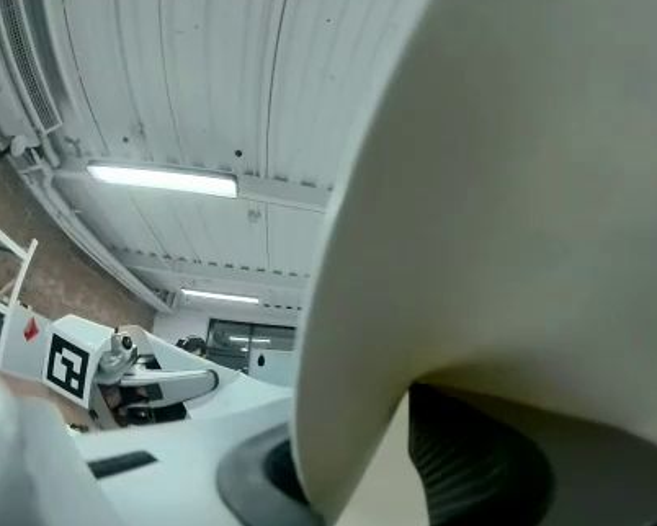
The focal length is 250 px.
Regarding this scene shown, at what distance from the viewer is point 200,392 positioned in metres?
0.237

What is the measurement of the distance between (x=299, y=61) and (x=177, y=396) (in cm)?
162.9

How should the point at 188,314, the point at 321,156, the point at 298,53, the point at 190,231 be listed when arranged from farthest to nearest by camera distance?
the point at 188,314 → the point at 190,231 → the point at 321,156 → the point at 298,53

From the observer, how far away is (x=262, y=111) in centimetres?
153.5

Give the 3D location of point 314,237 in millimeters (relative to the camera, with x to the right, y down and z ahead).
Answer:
(-165, -293, 2888)

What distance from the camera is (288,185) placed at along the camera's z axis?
82.63 inches

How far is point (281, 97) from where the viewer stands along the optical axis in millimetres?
1433

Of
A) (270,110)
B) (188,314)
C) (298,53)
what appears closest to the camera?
(298,53)

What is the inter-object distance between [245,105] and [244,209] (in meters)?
1.163

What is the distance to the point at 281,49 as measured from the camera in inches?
45.63

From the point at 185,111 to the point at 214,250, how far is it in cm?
205.7

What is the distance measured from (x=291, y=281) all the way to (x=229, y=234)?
128.8cm

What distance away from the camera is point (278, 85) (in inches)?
53.75

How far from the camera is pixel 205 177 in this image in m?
1.576

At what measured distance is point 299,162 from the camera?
75.63 inches

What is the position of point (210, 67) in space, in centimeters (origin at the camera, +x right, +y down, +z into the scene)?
(-78.4, -116.4, 126.1)

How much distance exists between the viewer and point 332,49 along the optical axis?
3.746 ft

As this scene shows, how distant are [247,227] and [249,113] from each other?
1.438m

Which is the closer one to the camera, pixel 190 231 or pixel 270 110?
pixel 270 110

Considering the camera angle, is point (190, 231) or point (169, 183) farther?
point (190, 231)

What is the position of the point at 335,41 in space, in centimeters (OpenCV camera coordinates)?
(-2.5, -120.9, 109.5)

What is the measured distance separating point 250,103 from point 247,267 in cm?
258.5

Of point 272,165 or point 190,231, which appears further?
point 190,231
